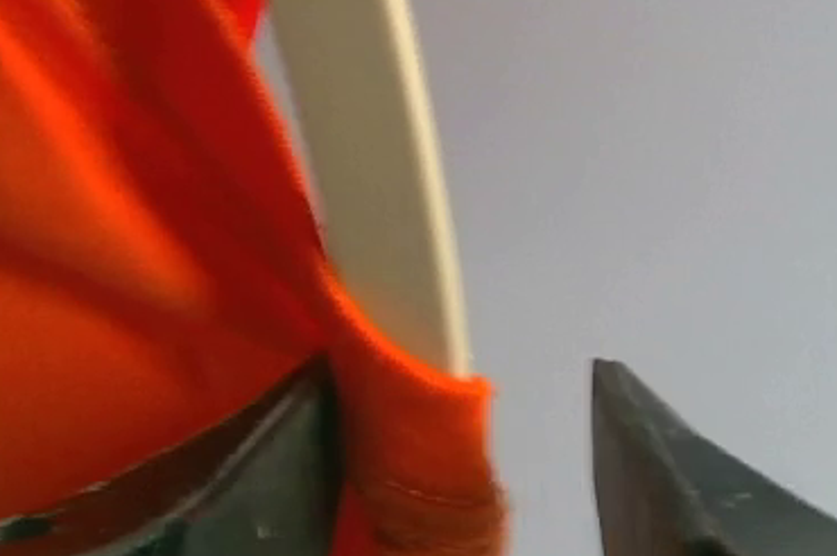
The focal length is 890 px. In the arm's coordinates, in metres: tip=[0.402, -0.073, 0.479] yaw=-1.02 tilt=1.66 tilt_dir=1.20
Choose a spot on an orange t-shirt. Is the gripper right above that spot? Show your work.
Orange t-shirt: at (84, 254)
Where the gripper would land: (29, 428)
Gap right in the image ≈ -0.029 m (measured in the arm's xy plane; from this camera angle, the point appears right of the landing spot)
Gap up in the image ≈ -0.003 m
Image right, in the arm's axes = (cos(yaw), sin(yaw)) = (cos(-1.02), sin(-1.02)) = (0.523, -0.852)
Image up, in the arm's axes = (-sin(yaw), cos(yaw)) = (0.852, 0.523)
Move = gap right × image right + gap up × image up = -0.029 × (0.523, -0.852) + (-0.003) × (0.852, 0.523) = (-0.018, 0.023) m
Target = tip + move = (0.402, -0.073) + (-0.018, 0.023) = (0.384, -0.050) m
Distance to move = √((-0.018)² + 0.023²) = 0.029 m
Lined up (within 0.02 m)? 0.029 ≥ 0.02, so no
